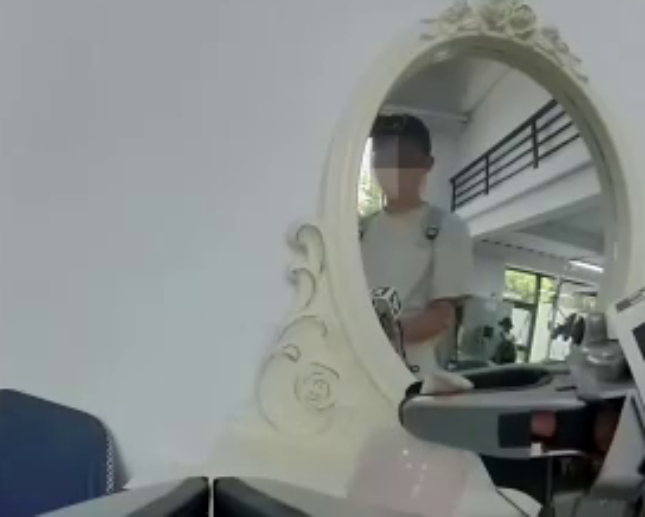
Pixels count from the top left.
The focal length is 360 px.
Measure point (x=392, y=98) to point (x=513, y=235), straight line. Use mm. Number only.
=> 282
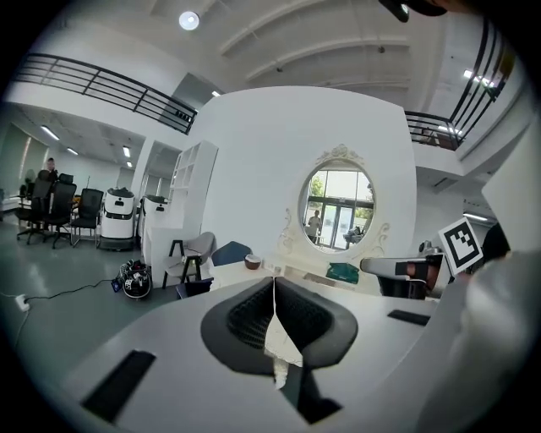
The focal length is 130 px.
Measure point (x=190, y=251) to point (x=160, y=276), straight line. Use mm. Number only.
=> 486
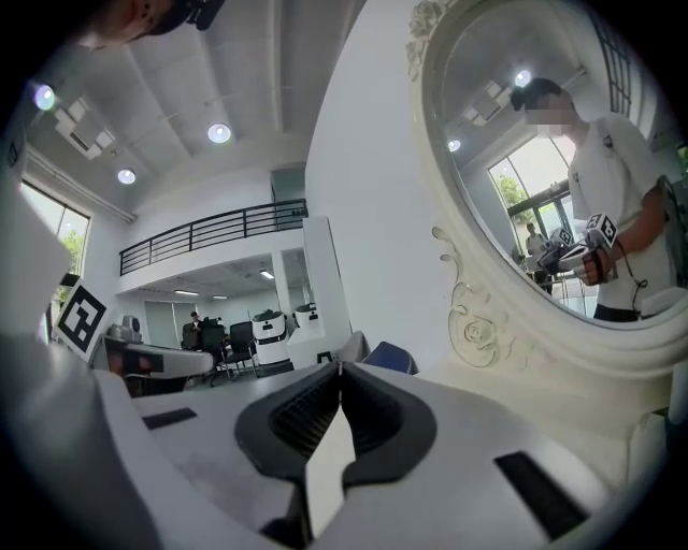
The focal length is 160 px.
Measure point (x=304, y=233) to point (x=329, y=315), straight line. Use mm. Number only.
=> 809
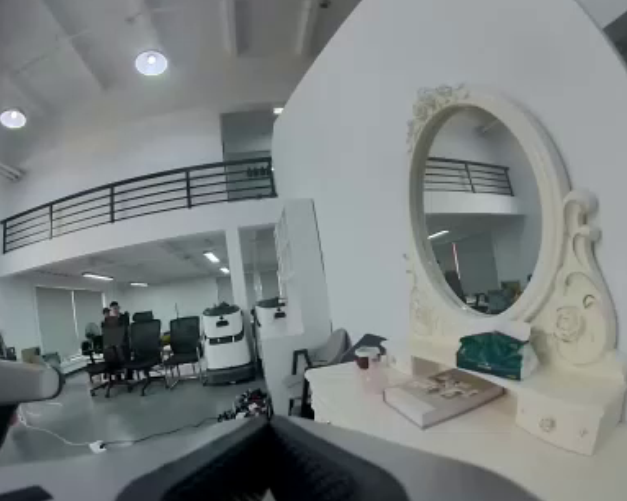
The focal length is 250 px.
Measure point (x=197, y=120) to point (x=349, y=346), straight line. Use mm. Number only.
=> 5102
